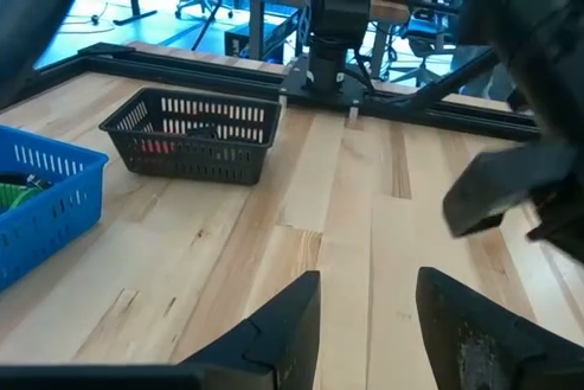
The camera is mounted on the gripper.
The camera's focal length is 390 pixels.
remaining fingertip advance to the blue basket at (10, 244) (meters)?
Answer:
0.122 m
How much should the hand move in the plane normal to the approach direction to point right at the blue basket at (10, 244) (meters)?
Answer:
0.218 m to the left, 0.043 m down
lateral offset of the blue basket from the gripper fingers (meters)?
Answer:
0.218 m to the left
